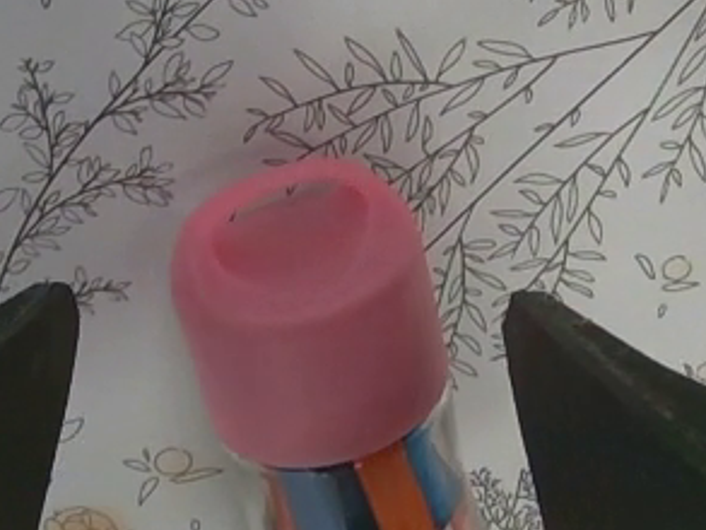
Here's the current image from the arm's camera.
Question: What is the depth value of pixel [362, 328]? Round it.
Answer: approximately 14 cm

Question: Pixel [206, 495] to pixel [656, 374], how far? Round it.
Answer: approximately 12 cm

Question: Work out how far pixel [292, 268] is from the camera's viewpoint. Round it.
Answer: approximately 15 cm

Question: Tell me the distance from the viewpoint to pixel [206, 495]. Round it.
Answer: approximately 21 cm

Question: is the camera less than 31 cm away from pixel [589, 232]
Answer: yes

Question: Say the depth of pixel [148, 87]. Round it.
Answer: approximately 16 cm

